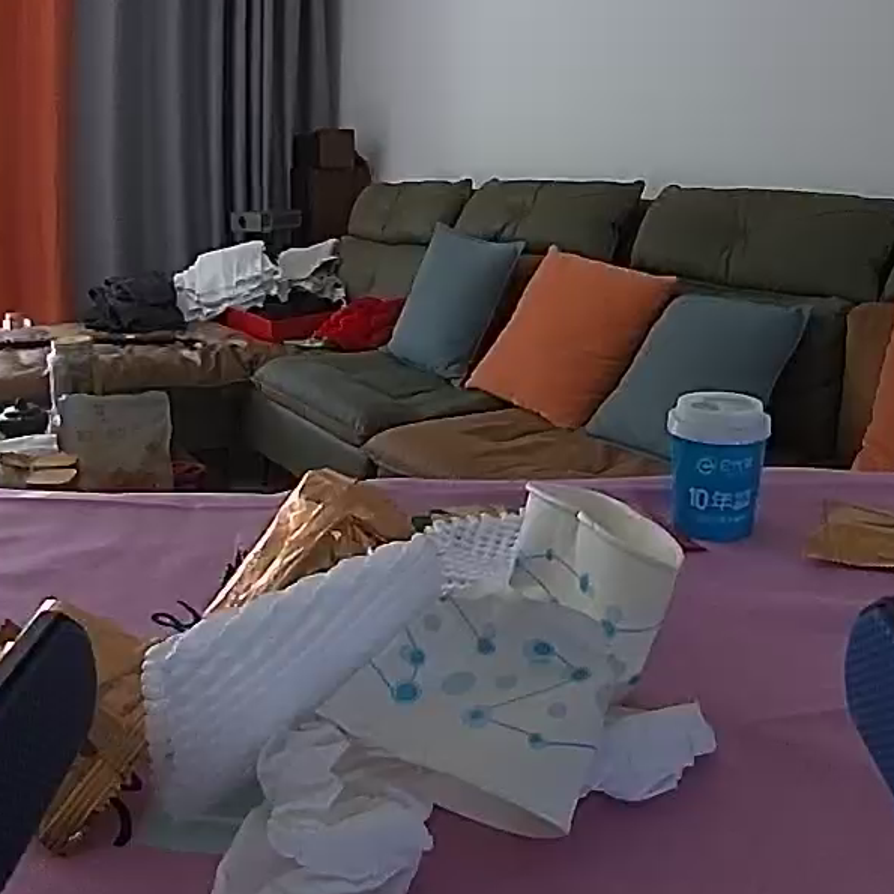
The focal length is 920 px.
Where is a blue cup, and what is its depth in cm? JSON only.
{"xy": [717, 472], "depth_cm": 49.6}
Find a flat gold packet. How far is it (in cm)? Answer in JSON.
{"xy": [890, 535], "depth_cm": 46.4}
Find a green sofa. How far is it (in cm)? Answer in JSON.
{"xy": [762, 284], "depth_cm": 187.5}
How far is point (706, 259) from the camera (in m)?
2.014
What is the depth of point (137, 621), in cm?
39.5
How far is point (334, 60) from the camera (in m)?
4.079
